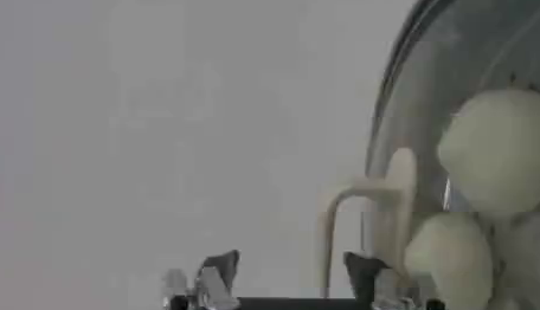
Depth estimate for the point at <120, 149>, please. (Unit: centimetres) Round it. It's about 55 centimetres away.
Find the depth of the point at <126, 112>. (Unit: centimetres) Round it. The point at <126, 112> sits about 55 centimetres away.
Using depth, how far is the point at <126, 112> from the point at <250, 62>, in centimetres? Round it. ~19 centimetres
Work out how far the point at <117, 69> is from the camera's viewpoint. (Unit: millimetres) I'd say 555 millimetres.
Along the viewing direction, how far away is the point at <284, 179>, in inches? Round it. About 22 inches from the camera.
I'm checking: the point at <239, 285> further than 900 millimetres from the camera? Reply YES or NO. NO
